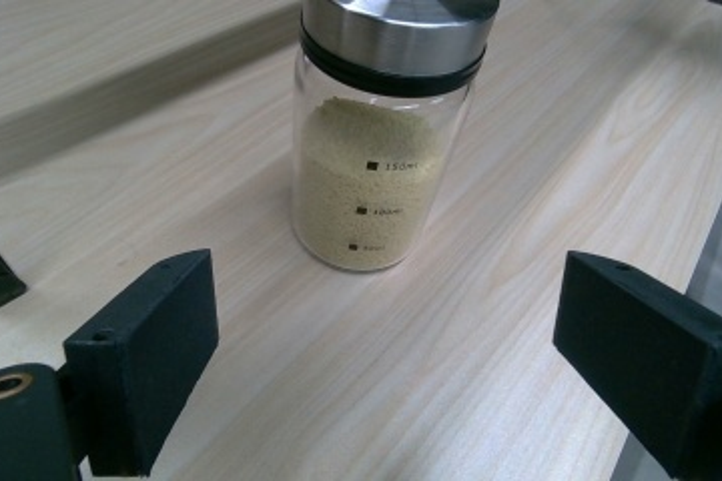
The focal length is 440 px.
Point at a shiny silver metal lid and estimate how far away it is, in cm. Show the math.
Pixel: (404, 37)
Opposite edges: (309, 38), (486, 38)
Span in pixels = 486 - 309 = 177 px
Physical span ≈ 6.6 cm
Distance = focal length × physical span / span in pixels = 440 × 6.6 / 177 = 16.4 cm
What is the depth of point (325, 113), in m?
0.182
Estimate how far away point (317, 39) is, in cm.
16.4
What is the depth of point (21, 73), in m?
0.332
